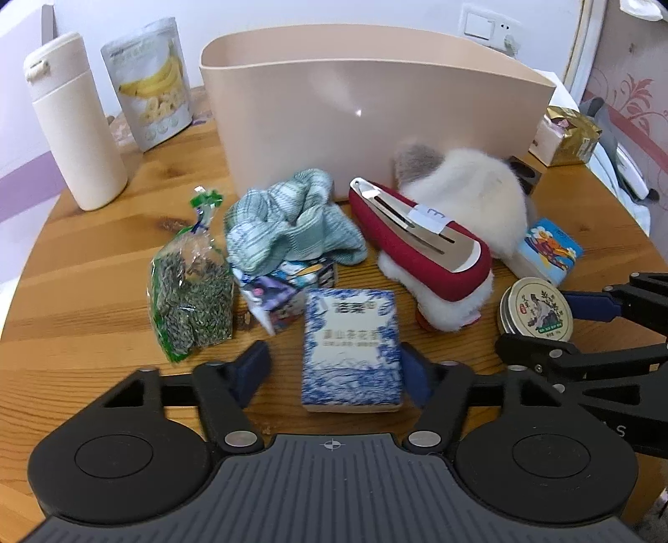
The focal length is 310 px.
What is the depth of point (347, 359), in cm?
13.6
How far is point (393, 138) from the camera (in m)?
0.19
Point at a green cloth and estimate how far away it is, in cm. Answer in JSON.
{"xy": [288, 221], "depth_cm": 17.2}
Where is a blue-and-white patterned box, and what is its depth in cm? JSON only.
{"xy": [351, 338], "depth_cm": 14.2}
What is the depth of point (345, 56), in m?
0.30
